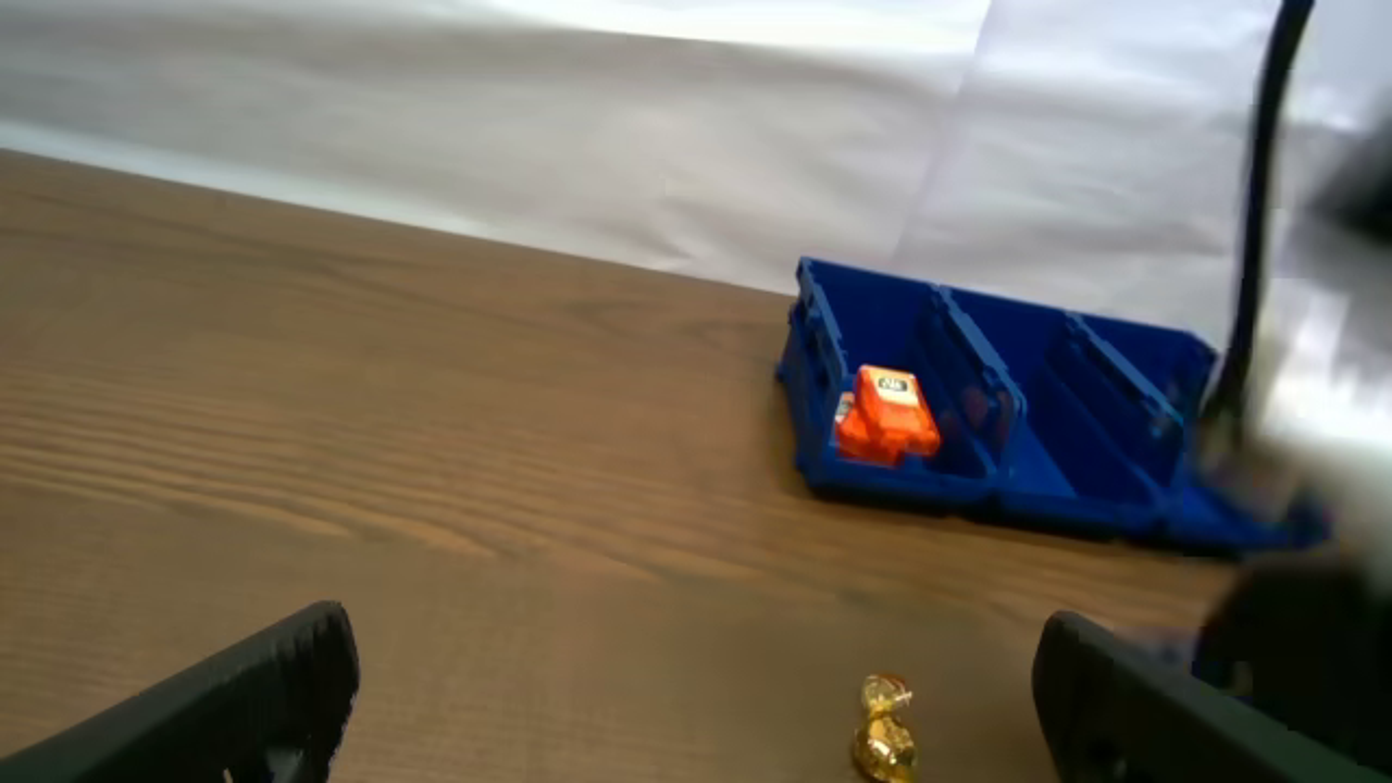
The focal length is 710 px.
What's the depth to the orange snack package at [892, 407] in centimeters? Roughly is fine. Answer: 41
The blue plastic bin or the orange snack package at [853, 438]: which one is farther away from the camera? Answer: blue plastic bin
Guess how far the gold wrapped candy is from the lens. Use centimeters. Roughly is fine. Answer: 26
